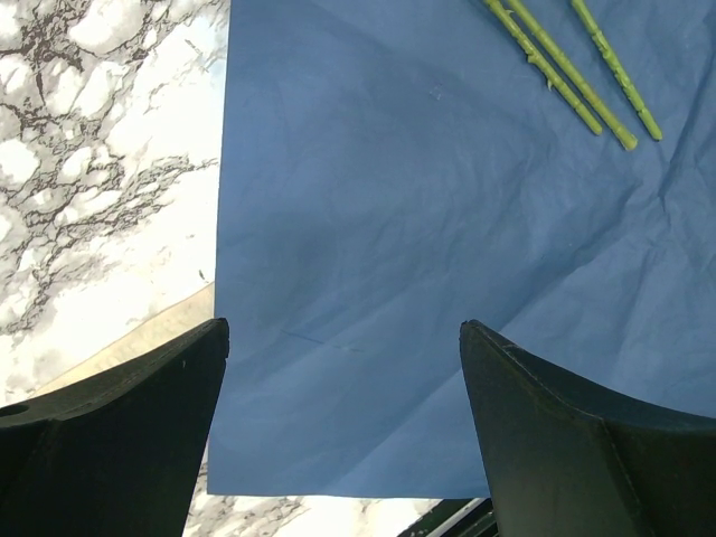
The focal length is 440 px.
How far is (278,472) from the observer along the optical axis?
294 mm

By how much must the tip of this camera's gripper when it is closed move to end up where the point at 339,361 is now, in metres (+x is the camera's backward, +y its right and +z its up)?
(-0.137, -0.008, -0.039)

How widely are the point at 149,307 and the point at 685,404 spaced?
0.381 meters

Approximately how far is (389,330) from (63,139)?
0.217 m

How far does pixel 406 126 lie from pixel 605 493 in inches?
8.56

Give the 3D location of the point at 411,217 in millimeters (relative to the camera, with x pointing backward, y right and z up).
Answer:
(-262, 30, 34)

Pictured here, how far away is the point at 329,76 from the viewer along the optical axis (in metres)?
0.235

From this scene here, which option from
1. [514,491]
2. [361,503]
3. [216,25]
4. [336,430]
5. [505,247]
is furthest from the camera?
[361,503]

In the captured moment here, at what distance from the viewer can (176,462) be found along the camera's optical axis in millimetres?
108

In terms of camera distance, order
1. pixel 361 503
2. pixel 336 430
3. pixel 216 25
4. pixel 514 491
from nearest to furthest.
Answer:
pixel 514 491 < pixel 216 25 < pixel 336 430 < pixel 361 503

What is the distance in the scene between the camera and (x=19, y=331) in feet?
0.871

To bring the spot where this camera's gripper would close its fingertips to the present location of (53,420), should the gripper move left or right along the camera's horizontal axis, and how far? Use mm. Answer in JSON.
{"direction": "left", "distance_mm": 41}

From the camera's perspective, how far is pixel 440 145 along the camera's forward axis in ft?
0.826

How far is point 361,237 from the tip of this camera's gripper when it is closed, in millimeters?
115

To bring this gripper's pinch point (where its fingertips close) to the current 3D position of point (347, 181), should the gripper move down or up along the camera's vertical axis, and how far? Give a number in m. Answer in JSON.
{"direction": "up", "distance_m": 0.071}

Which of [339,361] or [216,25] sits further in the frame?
[339,361]

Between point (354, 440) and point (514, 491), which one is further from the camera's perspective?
point (354, 440)

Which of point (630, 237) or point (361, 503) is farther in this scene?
point (361, 503)

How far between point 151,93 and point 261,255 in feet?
0.340

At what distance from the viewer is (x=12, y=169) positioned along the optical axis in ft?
0.777

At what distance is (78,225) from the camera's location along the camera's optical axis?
249 mm

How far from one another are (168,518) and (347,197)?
7.12 inches

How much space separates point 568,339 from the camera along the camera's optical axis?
30.0 centimetres

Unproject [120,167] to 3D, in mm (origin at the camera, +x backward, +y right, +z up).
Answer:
(-241, -134, 59)

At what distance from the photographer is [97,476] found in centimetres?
7.7

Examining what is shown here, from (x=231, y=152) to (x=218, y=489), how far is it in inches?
8.37

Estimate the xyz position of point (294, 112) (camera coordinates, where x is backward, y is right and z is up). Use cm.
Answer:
(-23.3, -3.5, 8.6)
